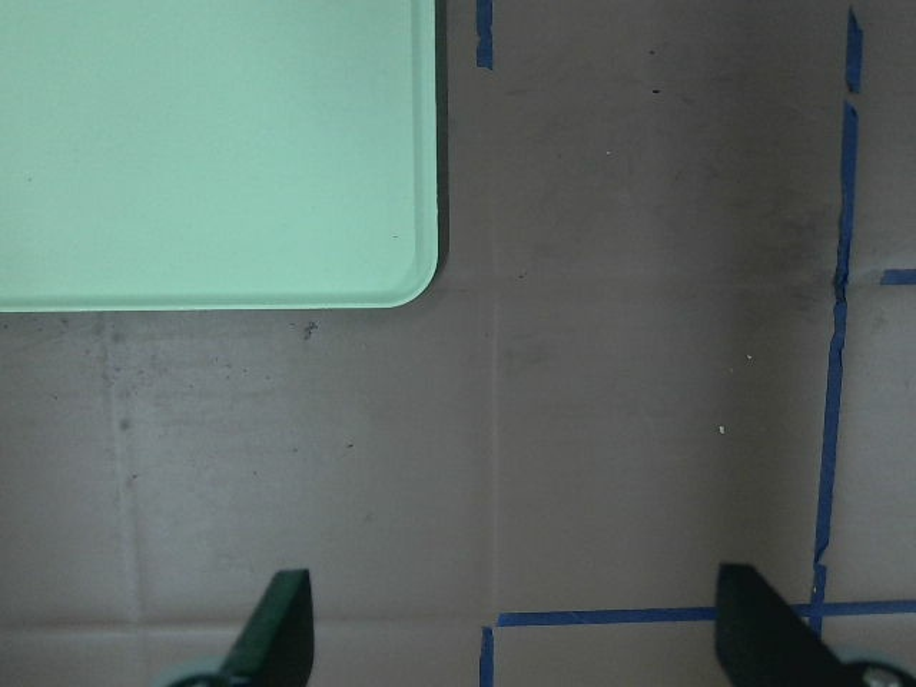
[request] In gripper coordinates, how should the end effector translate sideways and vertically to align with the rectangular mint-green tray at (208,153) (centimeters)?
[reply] Left 17.1 cm, up 14.7 cm
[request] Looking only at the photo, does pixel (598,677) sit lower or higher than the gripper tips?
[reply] Lower
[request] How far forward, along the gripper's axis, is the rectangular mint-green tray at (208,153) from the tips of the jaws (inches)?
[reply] Approx. 10.8 in
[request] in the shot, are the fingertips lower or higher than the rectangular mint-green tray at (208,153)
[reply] Lower
